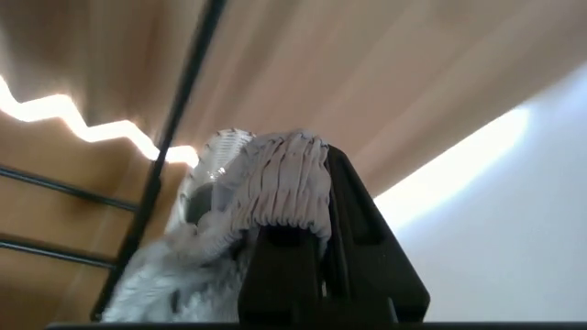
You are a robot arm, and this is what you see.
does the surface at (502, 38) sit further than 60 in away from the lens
Nope

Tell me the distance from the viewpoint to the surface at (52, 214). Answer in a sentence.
Measured from the camera, the surface at (52, 214) is 24.8 in away.

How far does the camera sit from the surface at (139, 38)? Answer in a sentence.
In this image, the depth of the surface at (139, 38) is roughly 24.1 in.

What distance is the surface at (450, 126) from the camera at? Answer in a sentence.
Relative to the camera, the surface at (450, 126) sits at a depth of 31.0 in.

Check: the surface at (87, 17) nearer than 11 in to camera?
Nope

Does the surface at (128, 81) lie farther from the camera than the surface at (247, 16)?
Yep

